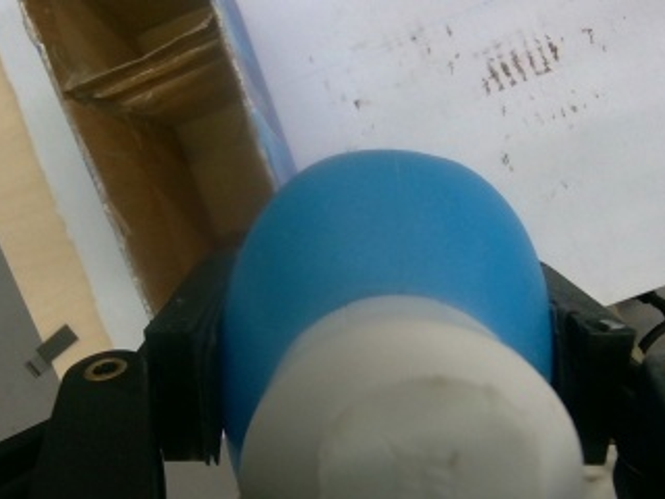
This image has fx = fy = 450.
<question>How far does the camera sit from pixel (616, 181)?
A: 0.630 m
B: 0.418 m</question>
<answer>B</answer>
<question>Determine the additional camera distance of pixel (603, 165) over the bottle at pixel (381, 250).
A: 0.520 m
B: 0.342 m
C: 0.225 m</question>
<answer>B</answer>
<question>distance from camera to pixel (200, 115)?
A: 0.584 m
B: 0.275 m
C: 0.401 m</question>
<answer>C</answer>
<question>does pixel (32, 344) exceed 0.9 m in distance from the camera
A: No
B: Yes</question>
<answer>B</answer>
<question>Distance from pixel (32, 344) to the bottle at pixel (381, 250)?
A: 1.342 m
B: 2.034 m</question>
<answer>A</answer>
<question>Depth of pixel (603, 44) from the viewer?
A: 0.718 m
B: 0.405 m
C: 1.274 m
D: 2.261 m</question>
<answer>B</answer>
